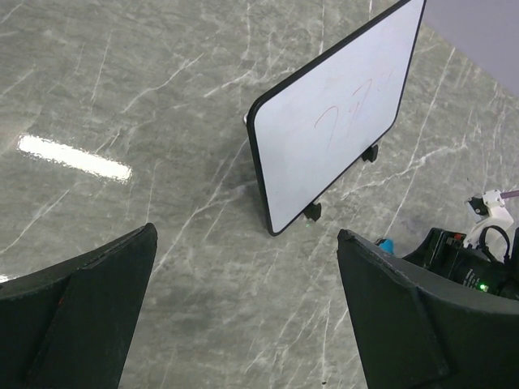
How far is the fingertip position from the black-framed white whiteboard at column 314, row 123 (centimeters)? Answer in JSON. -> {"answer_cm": 23.0}
